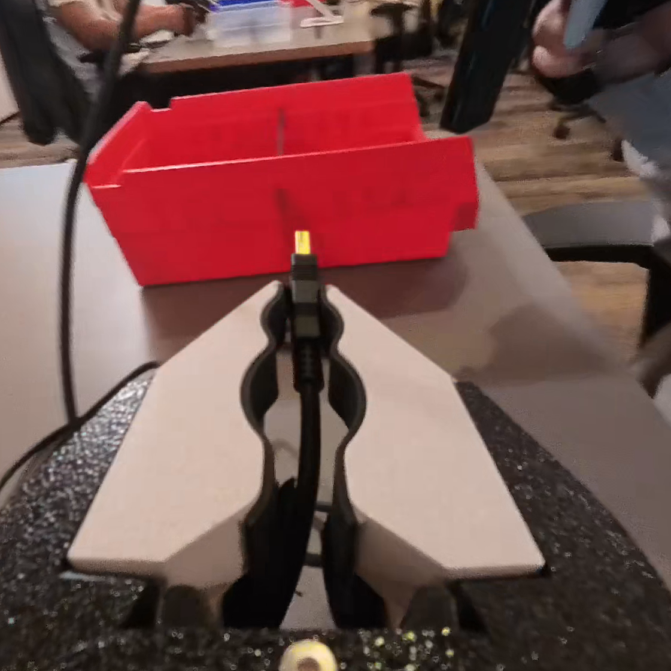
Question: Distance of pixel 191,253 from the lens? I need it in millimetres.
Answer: 383mm

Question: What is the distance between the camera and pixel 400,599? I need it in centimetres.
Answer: 7.2cm

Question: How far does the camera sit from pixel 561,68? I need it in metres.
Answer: 0.284m

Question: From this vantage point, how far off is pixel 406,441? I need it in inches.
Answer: 3.3in

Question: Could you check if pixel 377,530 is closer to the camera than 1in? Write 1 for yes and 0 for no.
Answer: 0

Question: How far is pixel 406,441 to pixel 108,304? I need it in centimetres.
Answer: 36.8cm

